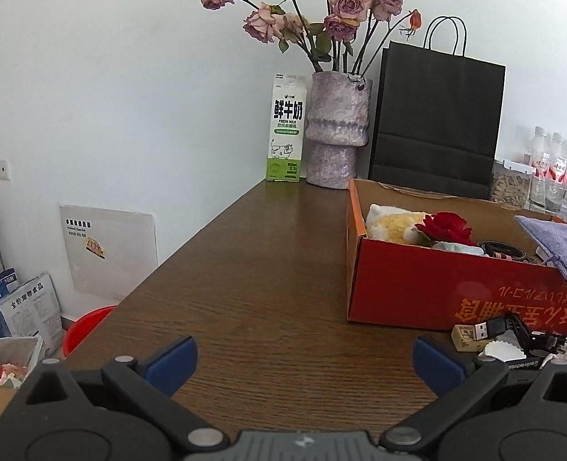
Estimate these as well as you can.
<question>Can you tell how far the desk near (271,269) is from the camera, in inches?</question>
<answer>about 13.3 in</answer>
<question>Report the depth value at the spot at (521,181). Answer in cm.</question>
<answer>about 58.8 cm</answer>
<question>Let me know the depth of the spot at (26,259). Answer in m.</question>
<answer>about 1.128 m</answer>
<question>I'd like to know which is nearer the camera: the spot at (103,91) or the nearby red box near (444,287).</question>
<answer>the nearby red box near (444,287)</answer>
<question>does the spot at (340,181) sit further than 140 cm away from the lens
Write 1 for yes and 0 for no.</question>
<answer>0</answer>
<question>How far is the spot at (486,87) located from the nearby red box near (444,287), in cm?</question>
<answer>about 53.6 cm</answer>
